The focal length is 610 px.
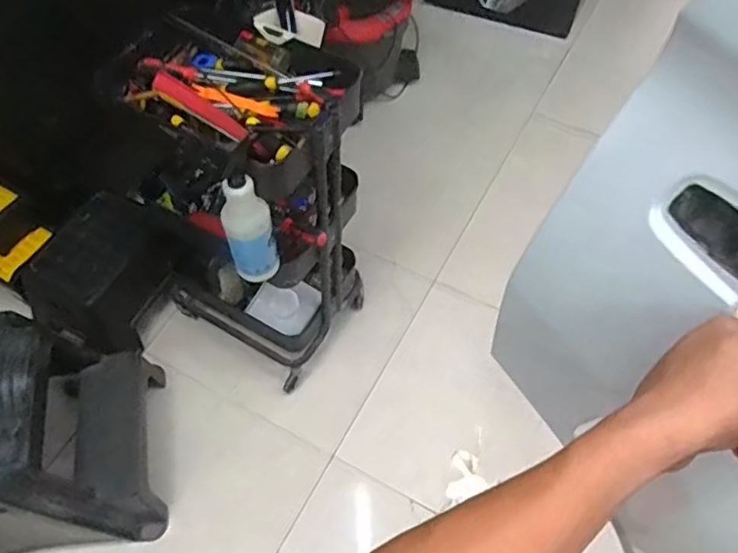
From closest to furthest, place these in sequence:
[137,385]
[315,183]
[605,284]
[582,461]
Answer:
[582,461] → [605,284] → [315,183] → [137,385]

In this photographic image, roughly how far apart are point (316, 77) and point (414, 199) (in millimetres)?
809

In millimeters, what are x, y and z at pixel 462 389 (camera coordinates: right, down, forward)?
(248, 313, 1685)

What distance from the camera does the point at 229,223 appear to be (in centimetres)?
108.7

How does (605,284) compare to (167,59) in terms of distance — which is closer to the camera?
(605,284)

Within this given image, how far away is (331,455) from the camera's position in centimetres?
153.3

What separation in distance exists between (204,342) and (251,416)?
255 millimetres

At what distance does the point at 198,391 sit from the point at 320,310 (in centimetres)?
41.5

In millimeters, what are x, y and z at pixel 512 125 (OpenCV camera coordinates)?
(479, -508, 2173)

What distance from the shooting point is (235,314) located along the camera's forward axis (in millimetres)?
1607

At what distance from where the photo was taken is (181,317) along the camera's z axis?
5.615 feet

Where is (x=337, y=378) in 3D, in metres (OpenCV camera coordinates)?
(-0.089, 0.277, 1.641)

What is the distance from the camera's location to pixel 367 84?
2.099 meters

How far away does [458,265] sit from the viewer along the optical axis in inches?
74.53

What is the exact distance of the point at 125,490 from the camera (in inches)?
51.58

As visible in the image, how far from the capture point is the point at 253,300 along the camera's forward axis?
5.033ft

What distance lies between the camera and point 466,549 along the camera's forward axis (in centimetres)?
31.3

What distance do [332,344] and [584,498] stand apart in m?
1.388

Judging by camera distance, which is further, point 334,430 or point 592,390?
point 334,430

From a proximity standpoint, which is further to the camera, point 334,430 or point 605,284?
point 334,430

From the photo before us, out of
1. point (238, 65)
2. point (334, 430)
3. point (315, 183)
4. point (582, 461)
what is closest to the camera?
point (582, 461)

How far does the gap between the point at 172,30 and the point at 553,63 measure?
1637mm

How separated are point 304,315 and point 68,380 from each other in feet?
2.136
